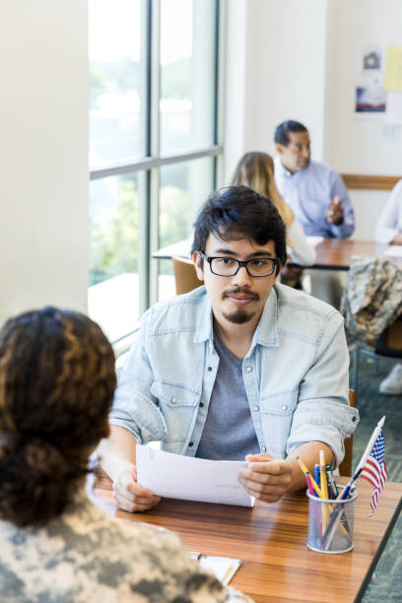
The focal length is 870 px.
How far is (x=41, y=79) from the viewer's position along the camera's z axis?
9.62 feet

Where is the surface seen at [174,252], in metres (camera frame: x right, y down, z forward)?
(-0.13, -0.23, 4.20)

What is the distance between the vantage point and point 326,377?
1.79 metres

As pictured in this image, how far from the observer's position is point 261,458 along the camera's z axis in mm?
1521

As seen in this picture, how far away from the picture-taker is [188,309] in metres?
1.95

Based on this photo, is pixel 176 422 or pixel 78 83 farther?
pixel 78 83

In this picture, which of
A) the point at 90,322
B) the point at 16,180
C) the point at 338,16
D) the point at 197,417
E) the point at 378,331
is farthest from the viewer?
the point at 338,16

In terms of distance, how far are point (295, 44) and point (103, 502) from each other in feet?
16.4

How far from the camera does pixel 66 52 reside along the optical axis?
10.1 ft

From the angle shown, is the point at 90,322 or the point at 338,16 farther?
the point at 338,16

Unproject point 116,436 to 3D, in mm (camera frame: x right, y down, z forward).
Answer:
(-173, 279, 1795)

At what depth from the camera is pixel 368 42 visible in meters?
6.32

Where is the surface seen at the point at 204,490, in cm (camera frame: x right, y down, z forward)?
(1, 33, 154)

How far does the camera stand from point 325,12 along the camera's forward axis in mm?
5957

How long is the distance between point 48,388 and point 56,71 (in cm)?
237

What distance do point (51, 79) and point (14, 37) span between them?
27 centimetres

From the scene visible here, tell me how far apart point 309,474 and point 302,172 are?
3964 mm

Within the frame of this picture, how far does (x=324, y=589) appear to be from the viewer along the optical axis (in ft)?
4.19

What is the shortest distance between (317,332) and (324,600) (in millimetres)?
693

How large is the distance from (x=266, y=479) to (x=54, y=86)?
6.42 feet

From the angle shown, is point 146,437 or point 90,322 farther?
point 146,437

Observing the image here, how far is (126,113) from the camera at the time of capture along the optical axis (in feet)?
14.7

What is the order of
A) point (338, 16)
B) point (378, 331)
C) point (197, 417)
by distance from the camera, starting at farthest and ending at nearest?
point (338, 16), point (378, 331), point (197, 417)
